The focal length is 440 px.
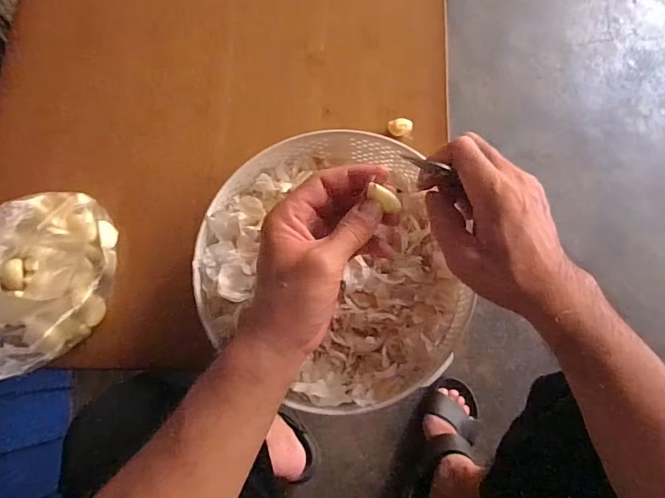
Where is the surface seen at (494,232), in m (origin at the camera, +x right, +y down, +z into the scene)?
(0.103, -0.010, 0.271)

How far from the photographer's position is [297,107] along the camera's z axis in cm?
47.3

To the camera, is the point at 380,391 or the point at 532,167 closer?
the point at 380,391

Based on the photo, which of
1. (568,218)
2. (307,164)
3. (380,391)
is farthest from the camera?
(568,218)

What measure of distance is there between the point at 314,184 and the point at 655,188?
93.7cm

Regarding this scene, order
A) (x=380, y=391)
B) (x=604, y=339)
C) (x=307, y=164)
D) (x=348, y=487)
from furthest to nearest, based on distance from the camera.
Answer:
(x=348, y=487)
(x=307, y=164)
(x=380, y=391)
(x=604, y=339)

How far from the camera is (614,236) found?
871mm

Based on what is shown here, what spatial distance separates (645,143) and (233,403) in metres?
1.037

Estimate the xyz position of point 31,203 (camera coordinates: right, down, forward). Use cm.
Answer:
(-26.5, -4.0, 41.9)

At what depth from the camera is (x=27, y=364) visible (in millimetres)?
393

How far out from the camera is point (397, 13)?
1.566ft

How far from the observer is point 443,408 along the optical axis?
31.04 inches

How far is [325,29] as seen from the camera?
1.597 feet

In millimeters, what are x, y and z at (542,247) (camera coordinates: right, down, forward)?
(138, -1, 276)

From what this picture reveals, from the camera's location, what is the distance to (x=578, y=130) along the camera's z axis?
36.68 inches

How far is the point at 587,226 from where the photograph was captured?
2.927 feet

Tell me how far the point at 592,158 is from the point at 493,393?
55.4 cm

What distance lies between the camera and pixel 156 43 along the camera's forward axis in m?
0.499

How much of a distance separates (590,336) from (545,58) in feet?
2.998

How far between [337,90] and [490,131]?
619 millimetres

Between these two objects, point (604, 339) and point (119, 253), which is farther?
point (119, 253)

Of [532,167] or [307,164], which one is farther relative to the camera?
[532,167]

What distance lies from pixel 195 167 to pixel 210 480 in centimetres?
29.7
